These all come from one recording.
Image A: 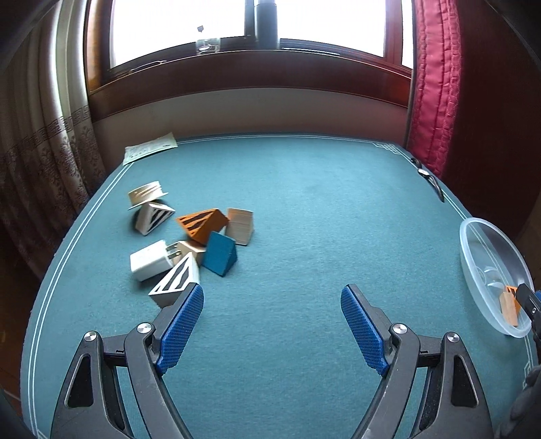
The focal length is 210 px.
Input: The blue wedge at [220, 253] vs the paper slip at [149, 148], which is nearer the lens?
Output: The blue wedge.
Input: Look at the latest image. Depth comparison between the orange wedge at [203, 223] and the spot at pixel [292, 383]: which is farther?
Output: The orange wedge at [203, 223].
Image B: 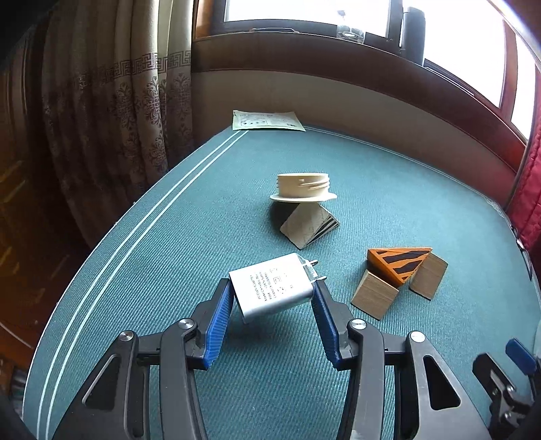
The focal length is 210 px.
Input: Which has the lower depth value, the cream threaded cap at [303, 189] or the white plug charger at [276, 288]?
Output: The white plug charger.
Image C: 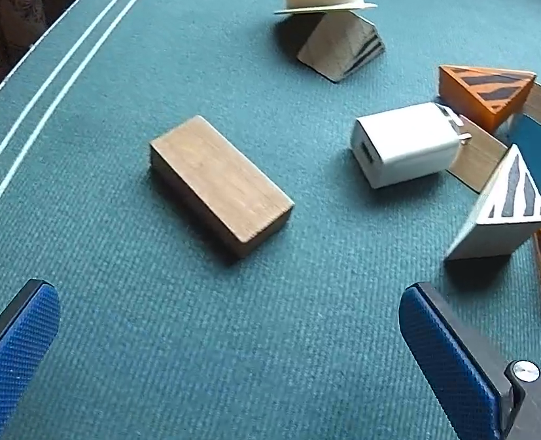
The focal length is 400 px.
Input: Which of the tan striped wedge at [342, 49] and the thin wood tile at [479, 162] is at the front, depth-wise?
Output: The thin wood tile.
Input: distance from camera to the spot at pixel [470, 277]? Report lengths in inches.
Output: Around 6.2 in.
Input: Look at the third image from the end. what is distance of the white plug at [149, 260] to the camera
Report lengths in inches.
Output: Around 7.2 in.
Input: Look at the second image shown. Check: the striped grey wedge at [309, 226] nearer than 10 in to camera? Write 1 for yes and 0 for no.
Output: 1
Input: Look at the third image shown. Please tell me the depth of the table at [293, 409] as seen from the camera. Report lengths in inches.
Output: Around 4.9 in.
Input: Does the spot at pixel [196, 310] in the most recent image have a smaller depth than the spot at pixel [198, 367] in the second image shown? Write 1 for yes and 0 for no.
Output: 0
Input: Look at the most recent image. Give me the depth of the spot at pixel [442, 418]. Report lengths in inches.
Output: Around 5.0 in.
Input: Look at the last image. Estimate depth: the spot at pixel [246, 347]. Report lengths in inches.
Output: Around 5.3 in.
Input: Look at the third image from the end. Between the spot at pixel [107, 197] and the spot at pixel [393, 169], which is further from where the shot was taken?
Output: The spot at pixel [393, 169].
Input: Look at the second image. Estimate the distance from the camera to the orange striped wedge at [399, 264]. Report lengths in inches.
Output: Around 5.4 in.
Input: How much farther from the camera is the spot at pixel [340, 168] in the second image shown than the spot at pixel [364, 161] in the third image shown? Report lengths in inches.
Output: 4.5 in.
